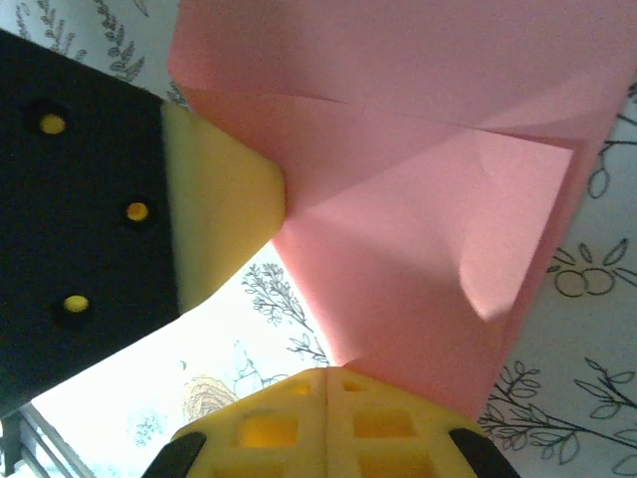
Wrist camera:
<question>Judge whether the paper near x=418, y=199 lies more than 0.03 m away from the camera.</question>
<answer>Yes</answer>
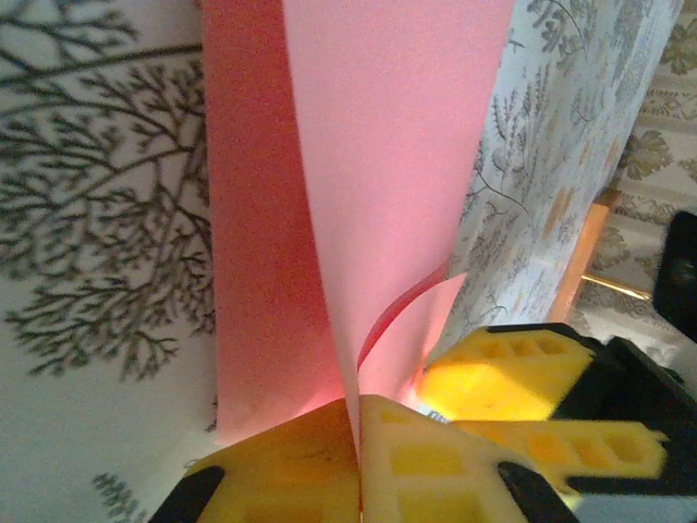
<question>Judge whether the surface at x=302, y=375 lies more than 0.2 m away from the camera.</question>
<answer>No</answer>
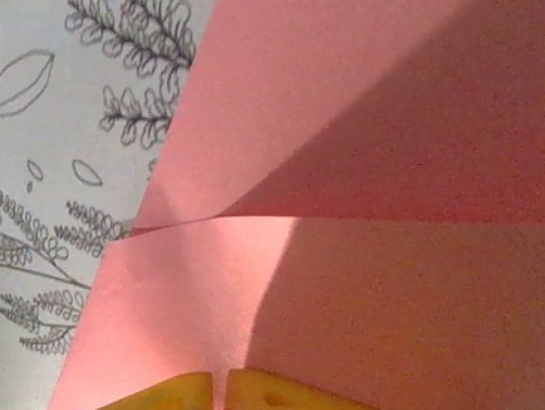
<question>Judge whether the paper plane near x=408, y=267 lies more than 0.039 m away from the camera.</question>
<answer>Yes</answer>
